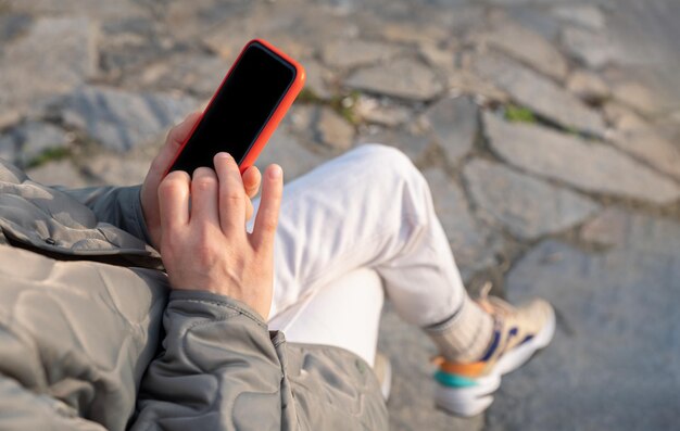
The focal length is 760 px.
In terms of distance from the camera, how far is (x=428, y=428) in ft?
5.78

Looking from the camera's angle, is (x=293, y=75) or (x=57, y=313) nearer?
(x=57, y=313)

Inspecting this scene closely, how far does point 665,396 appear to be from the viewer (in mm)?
1835

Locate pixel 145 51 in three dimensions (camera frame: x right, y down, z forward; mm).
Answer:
(-707, -595, 2752)

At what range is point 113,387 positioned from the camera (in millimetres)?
835

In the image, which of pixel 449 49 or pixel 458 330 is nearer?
pixel 458 330

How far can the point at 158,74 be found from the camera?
8.73ft

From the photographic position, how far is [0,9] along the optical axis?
2.84 meters

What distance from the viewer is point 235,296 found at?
978 mm

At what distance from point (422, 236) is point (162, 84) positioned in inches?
59.5

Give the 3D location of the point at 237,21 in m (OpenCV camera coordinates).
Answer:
(-0.40, -0.76, 2.96)

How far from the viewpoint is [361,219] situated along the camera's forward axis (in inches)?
52.9

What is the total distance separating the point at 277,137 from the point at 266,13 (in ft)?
2.56

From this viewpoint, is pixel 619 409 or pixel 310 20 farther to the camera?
pixel 310 20

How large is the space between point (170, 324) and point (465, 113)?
6.09 ft

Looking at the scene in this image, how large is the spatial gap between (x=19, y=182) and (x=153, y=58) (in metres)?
1.73

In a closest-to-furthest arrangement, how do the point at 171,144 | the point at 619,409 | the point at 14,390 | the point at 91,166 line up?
the point at 14,390, the point at 171,144, the point at 619,409, the point at 91,166

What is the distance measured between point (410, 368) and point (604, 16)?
6.66 ft

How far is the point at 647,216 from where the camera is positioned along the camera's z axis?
2.34 metres

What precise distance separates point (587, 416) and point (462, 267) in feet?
1.74

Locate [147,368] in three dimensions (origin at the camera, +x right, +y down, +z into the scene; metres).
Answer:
(-0.24, 0.19, 0.94)

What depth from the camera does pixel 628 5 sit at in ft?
10.8

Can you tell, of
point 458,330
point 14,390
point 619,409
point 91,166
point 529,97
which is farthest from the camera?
point 529,97
